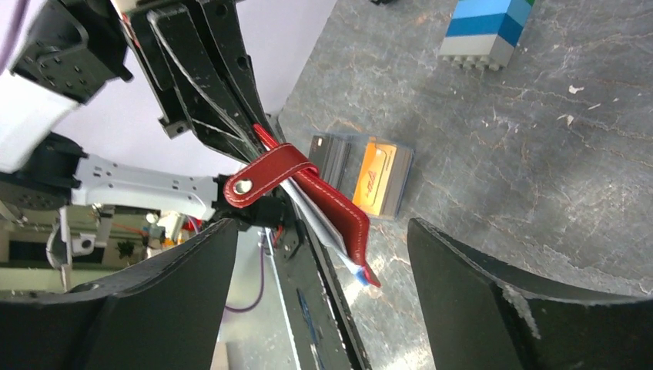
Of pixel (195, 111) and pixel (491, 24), pixel (491, 24) is lower.
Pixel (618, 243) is 0 millimeters above the work surface.
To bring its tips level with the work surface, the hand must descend 215 millimeters.
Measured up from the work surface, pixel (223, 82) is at 249 millimeters.
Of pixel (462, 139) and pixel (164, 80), pixel (164, 80) is higher.
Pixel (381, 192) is 31 millimeters above the work surface.
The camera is 296 millimeters above the work surface.
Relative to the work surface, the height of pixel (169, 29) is 286 millimeters.
